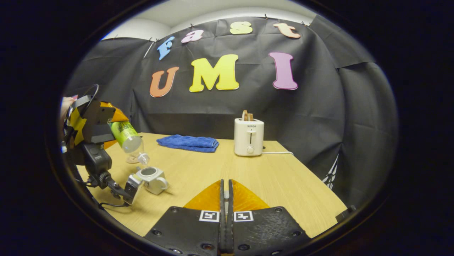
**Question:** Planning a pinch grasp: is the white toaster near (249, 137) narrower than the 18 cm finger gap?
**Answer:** yes

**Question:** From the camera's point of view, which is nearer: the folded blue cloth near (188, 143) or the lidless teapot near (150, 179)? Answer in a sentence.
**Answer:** Between the folded blue cloth near (188, 143) and the lidless teapot near (150, 179), the one that comes first in depth is the lidless teapot.

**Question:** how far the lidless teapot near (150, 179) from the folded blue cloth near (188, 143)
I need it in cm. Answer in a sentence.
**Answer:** The real-world distance between the lidless teapot near (150, 179) and the folded blue cloth near (188, 143) is approximately 39.6 cm.

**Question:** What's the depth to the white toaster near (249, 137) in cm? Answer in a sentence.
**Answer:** The distance between the camera and the white toaster near (249, 137) comes out to 46.0 cm.

